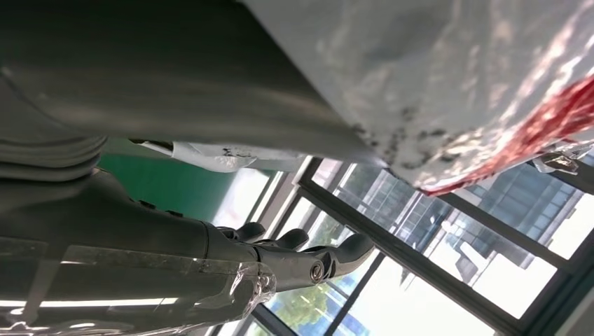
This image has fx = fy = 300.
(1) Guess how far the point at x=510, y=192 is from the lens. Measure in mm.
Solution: It's 2085 mm away.
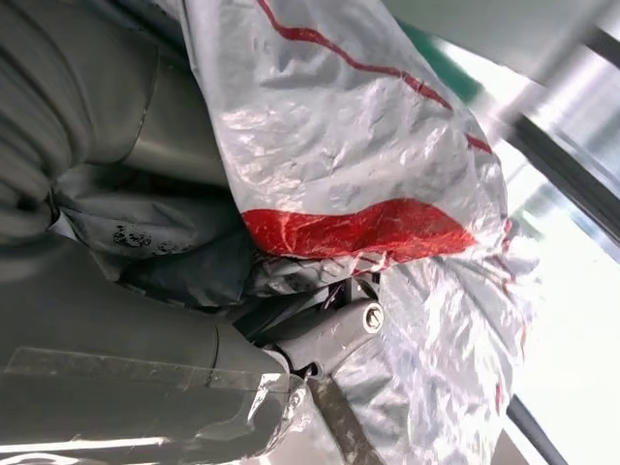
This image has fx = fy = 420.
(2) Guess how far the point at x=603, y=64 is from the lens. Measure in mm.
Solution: It's 1969 mm away.
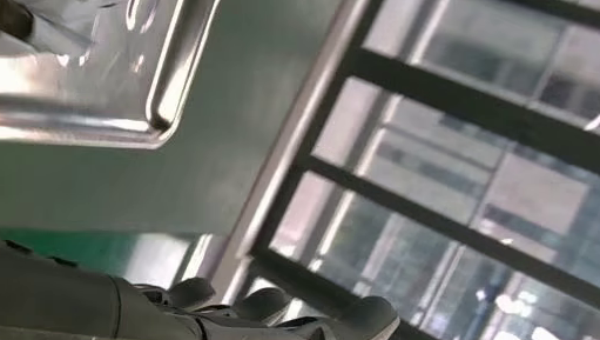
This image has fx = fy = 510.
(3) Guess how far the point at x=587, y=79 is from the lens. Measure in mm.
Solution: It's 2245 mm away.
